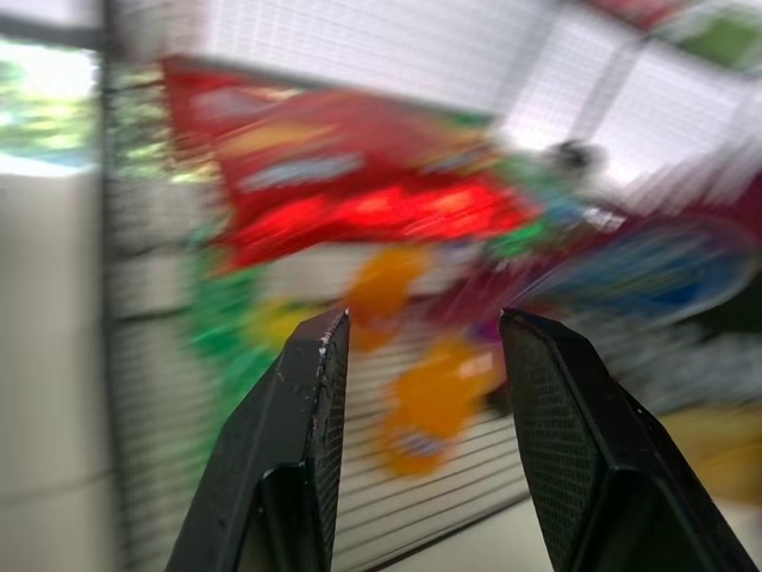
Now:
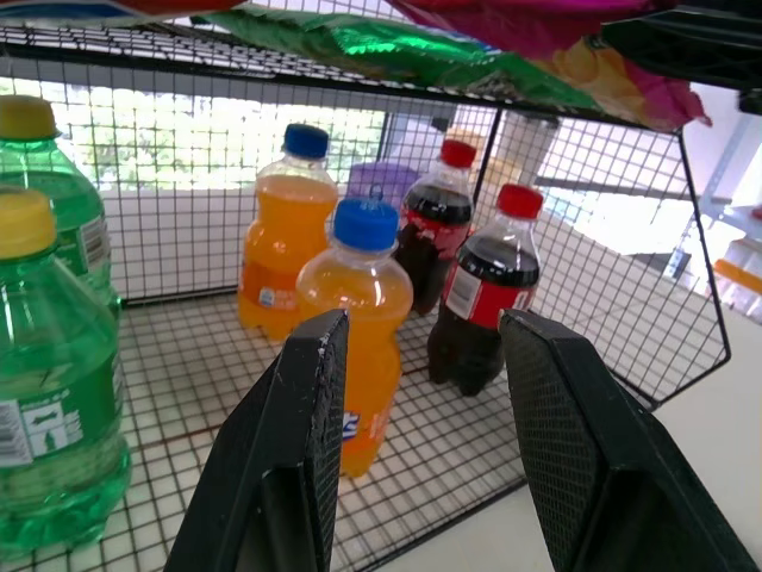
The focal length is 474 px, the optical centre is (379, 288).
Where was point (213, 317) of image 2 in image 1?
hidden
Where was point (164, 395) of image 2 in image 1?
hidden
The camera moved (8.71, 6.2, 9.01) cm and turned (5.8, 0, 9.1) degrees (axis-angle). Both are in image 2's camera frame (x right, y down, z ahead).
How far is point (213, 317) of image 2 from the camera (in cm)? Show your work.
Same point in image 1: hidden, so can't triangulate
Depth by eye ≈ 37.1 cm
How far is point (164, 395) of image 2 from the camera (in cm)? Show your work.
Same point in image 1: hidden, so can't triangulate
Depth by eye ≈ 29.8 cm
